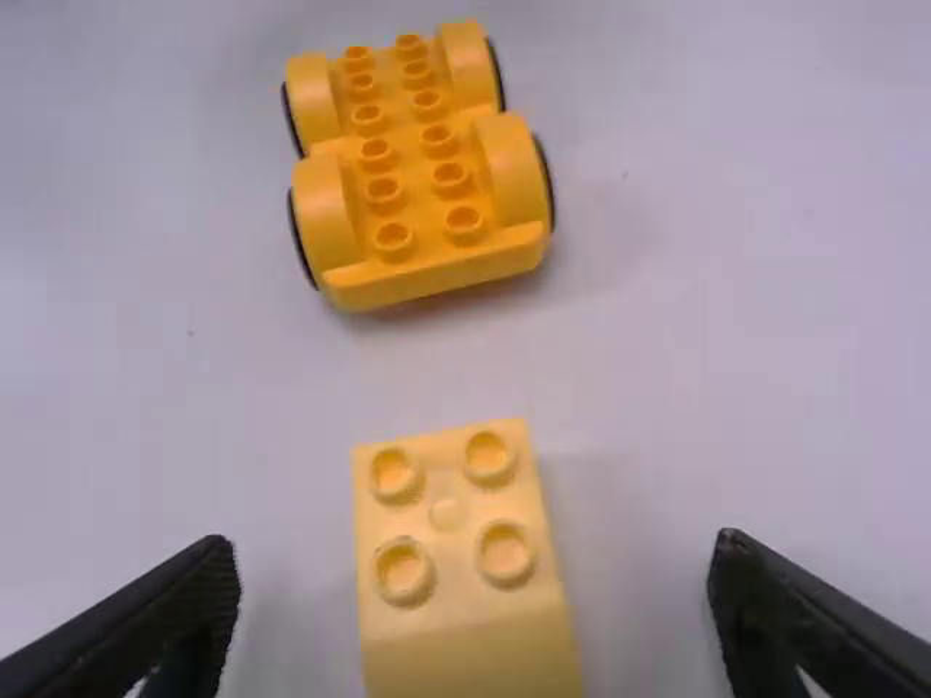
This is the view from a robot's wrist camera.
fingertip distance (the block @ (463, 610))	1.4 cm
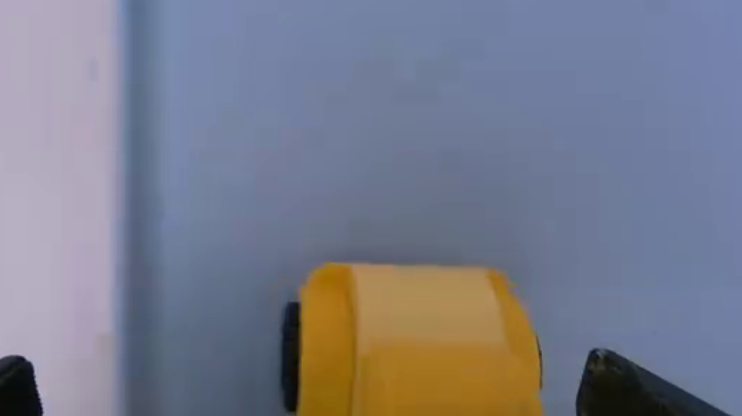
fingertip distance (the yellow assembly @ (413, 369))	2.3 cm
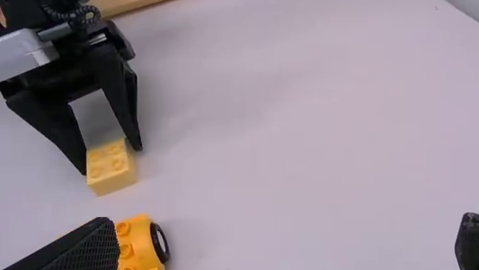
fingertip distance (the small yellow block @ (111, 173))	22.3 cm
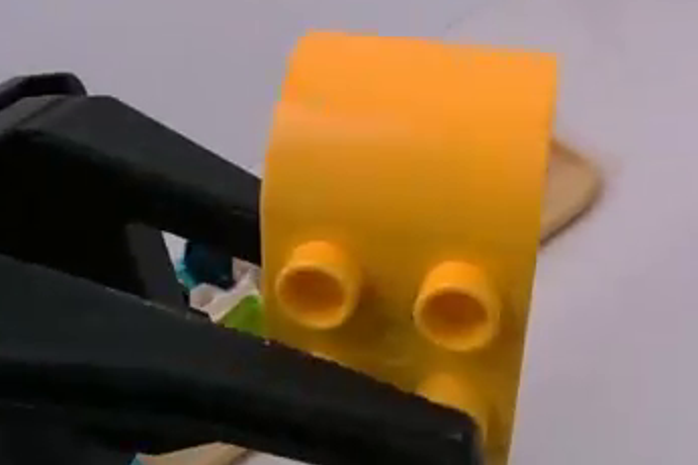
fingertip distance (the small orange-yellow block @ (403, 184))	3.1 cm
